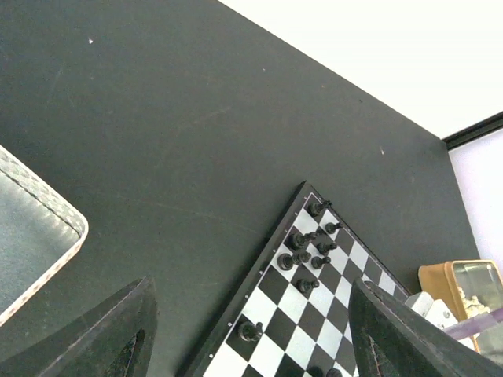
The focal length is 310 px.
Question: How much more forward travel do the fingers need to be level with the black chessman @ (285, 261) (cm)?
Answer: Approx. 20.2 centimetres.

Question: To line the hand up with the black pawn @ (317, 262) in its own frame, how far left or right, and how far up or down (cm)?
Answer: 7.3 centimetres to the right, 16.5 centimetres down.

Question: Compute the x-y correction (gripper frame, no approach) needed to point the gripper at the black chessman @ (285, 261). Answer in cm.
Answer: 3.3 centimetres to the right, 14.6 centimetres down.

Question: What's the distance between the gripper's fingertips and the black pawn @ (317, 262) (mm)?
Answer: Approx. 287 millimetres.

